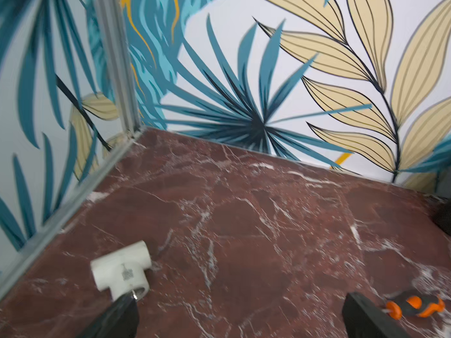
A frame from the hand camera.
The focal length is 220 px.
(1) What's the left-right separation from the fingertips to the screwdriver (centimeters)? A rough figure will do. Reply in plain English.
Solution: The side offset from the fingertips to the screwdriver works out to 26 cm right.
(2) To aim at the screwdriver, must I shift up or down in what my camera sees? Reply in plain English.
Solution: For pointing at the screwdriver, the required shift in the wrist image is down.
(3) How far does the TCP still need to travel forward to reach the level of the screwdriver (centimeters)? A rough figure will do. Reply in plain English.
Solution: The axial distance from the jaws to the screwdriver is 15 cm.
